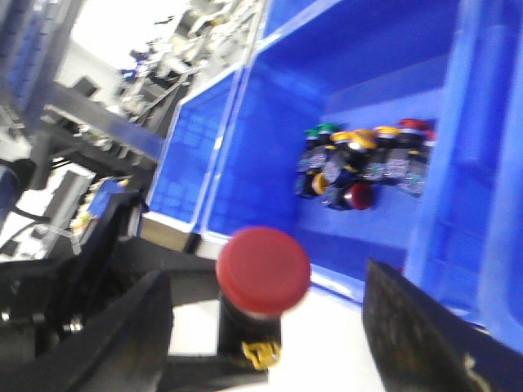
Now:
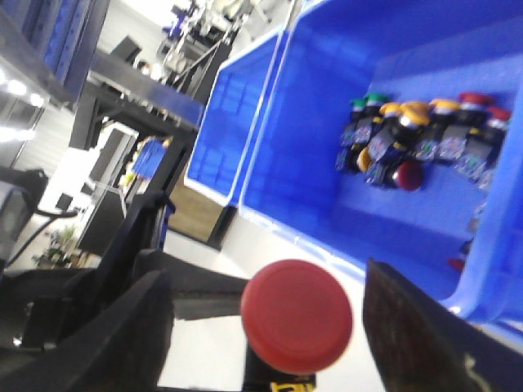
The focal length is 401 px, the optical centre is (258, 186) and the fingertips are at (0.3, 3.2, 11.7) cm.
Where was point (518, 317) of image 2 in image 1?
[459, 304]
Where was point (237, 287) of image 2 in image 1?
[211, 266]
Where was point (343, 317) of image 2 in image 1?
[303, 269]
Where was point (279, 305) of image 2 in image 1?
[248, 261]
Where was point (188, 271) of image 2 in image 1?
[164, 254]
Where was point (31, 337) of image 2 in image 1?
[18, 311]
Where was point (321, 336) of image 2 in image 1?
[283, 284]
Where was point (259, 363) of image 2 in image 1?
[230, 325]
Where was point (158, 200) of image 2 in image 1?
[134, 199]
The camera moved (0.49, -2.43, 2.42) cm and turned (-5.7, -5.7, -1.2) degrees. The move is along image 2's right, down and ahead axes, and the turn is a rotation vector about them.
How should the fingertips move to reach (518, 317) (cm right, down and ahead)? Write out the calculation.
Match in image 1: (459, 304)
Lens distortion: small
Corrected for the turn = (459, 304) rotated by (5.7, 5.7, 1.2) degrees = (504, 272)
Disparity in y = 272 - 317 = -45 px
Pixels from centre = 272 - 186 = 86 px
Depth = (focal length × move down - pixels from centre × move ahead) / disparity = (401 × (-2.43) - 86 × 2.42) / (-45) = (-974.43 - 208.12) / (-45) = -1182.55 / (-45) = 26.3 cm
Right of the camera ≈ 16.9 cm
Down from the camera ≈ 8.4 cm
From the fingertips = (right, down, depth) - fingertips = (16.9, 8.4, 26.3) - (0.3, 3.2, 11.7) = (16.6, 5.2, 14.6) cm
If I closed now, would that point be between the fingertips? no
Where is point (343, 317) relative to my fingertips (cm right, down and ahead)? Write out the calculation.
Match in image 1: (303, 269)
Lens distortion: small
Corrected for the turn = (303, 269) rotated by (5.7, 5.7, 1.2) degrees = (342, 230)
Disparity in y = 230 - 317 = -87 px
Pixels from centre = 230 - 186 = 44 px
Depth = (focal length × move down - pixels from centre × move ahead) / disparity = (401 × (-2.43) - 44 × 2.42) / (-87) = (-974.43 - 106.48) / (-87) = -1080.91 / (-87) = 12.4 cm
Right of the camera = (x - centre x) × depth / focal length = (343 - 258) × 12.4 / 401 = 2.6 cm
Down from the camera = (y - centre y) × depth / focal length = (317 - 186) × 12.4 / 401 = 4.1 cm
From the fingertips = (right, down, depth) - fingertips = (2.6, 4.1, 12.4) - (0.3, 3.2, 11.7) = (2.3, 0.9, 0.7) cm
If I closed now, would that point be between the fingertips? maybe
